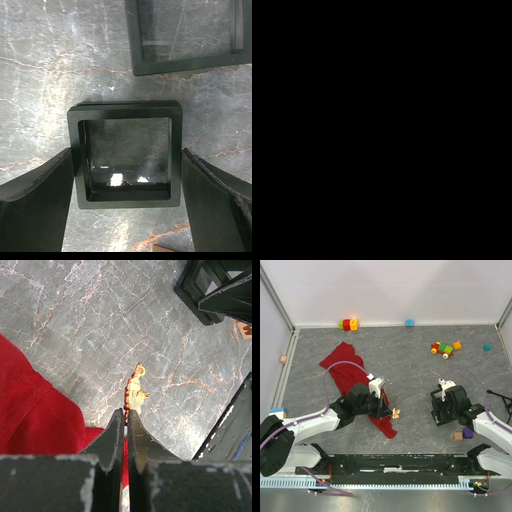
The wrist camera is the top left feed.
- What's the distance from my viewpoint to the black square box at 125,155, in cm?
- 16.0 centimeters
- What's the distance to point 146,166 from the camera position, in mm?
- 161 millimeters
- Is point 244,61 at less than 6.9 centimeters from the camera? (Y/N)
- N
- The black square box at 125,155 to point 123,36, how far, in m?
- 0.079 meters
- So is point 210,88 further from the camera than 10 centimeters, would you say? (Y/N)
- Y
